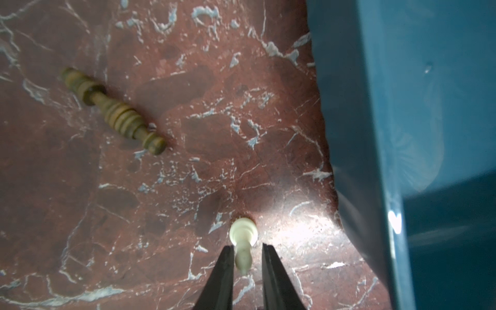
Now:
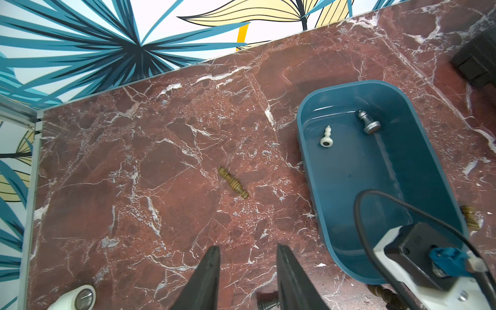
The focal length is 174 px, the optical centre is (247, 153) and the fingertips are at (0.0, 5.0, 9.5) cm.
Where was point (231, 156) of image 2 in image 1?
[103, 36]
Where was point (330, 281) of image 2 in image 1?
[349, 289]
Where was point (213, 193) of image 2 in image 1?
[78, 146]
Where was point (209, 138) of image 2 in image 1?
out of view
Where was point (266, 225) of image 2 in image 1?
[221, 205]
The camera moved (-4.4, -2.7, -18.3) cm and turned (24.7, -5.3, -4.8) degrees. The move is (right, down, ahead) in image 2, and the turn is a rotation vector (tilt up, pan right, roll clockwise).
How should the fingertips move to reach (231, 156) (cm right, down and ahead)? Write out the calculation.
Same point in image 1: (103, 36)
Lens distortion: small
With the camera's turn undone = (103, 36) rotated by (-24.7, 5.3, 4.8) degrees = (154, 120)
Disparity in x = 154 − 231 = -77 px
Pixels from centre = 154 − 247 = -93 px
Depth = (focal length × move right − pixels from centre × move ahead) ÷ disparity = (174 × (-4.4) − (-93) × (-18.3)) ÷ (-77) = (-765.6 − 1701.9) ÷ (-77) = -2467.5 ÷ (-77) = 32.0 cm
Right of the camera = (x − centre x) × depth ÷ focal length = (231 − 247) × 32.0 ÷ 174 = -2.9 cm
Down from the camera = (y − centre y) × depth ÷ focal length = (156 − 153) × 32.0 ÷ 174 = 0.6 cm
From the fingertips = (right, down, depth) − fingertips = (-2.9, 0.6, 32.0) − (0.0, 5.0, 9.5) = (-2.9, -4.4, 22.5) cm
Between the fingers? no
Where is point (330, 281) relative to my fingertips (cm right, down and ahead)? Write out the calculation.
Same point in image 1: (349, 289)
Lens distortion: small
With the camera's turn undone = (349, 289) rotated by (-24.7, 5.3, 4.8) degrees = (440, 543)
Disparity in y = 543 − 281 = 262 px
Pixels from centre = 543 − 153 = 390 px
Depth = (focal length × move down − pixels from centre × move ahead) ÷ disparity = (174 × (-2.7) − 390 × (-18.3)) ÷ 262 = (-469.8 − (-7137)) ÷ 262 = 6667.2 ÷ 262 = 25.4 cm
Right of the camera ≈ 12.2 cm
Down from the camera ≈ 17.5 cm
From the fingertips = (right, down, depth) − fingertips = (12.2, 17.5, 25.4) − (0.0, 5.0, 9.5) = (12.2, 12.5, 15.9) cm
Between the fingers? no
